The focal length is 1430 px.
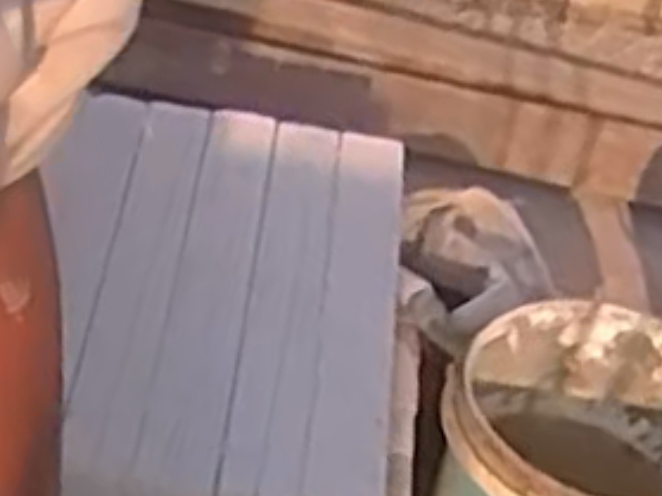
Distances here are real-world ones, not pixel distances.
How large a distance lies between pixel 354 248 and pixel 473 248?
0.892 ft

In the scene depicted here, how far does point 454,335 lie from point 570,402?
5.78 inches

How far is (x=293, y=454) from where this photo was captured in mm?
1308

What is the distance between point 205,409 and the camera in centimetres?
134.5

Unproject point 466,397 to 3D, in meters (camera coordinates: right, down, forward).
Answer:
(0.133, 0.150, 1.466)

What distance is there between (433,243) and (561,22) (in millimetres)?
950

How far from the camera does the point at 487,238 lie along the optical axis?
5.942 feet

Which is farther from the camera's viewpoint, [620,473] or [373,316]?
[620,473]

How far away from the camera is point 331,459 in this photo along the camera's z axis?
130.9cm

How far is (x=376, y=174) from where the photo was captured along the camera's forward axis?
1.657m

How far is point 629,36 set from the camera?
106.02 inches

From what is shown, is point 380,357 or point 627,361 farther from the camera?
point 627,361

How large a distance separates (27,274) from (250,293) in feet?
3.320

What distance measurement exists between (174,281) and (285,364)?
0.166 m

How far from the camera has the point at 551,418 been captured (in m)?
1.648

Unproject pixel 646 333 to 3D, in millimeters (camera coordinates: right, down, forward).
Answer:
(331, 93, 1597)

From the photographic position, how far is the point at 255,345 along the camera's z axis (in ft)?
4.725

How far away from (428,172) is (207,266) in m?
0.506

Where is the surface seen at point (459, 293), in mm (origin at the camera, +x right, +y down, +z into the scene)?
(150, 55, 1756)

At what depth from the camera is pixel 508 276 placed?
5.660ft
